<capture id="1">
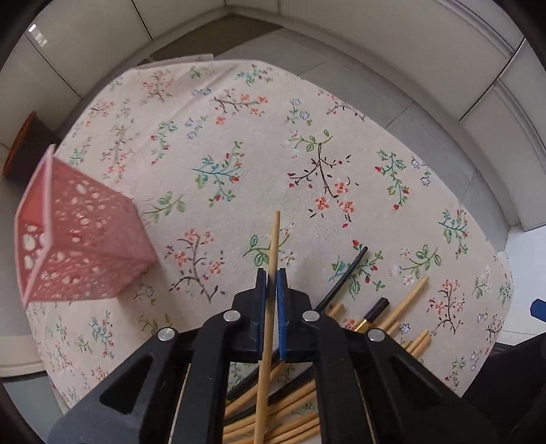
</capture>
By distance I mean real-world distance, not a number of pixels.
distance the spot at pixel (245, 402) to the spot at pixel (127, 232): 16 cm
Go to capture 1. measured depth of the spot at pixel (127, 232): 13 cm
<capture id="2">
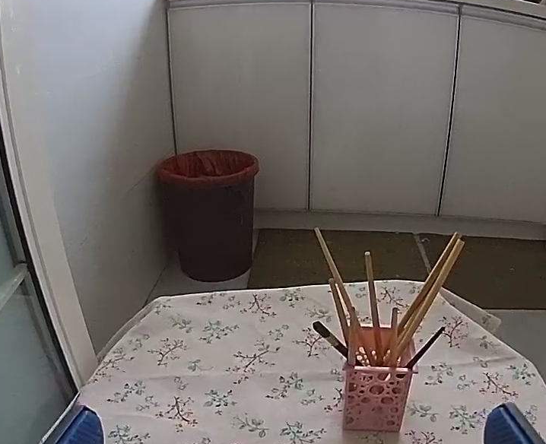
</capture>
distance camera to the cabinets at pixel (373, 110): 129 cm
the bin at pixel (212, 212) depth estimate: 116 cm
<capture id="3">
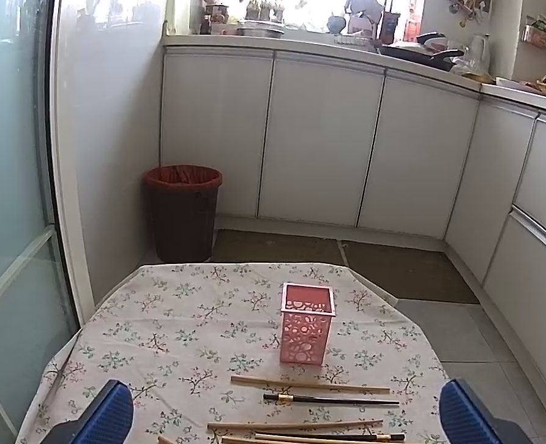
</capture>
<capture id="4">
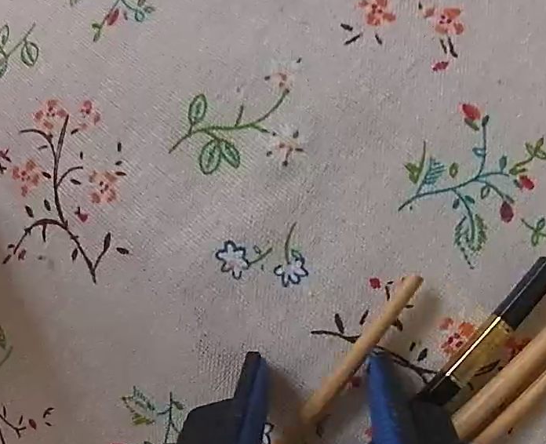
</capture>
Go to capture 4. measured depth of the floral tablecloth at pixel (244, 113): 13 cm
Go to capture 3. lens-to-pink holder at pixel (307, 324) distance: 53 cm
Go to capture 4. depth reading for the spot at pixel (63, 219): 13 cm
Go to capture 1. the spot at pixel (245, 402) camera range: 12 cm
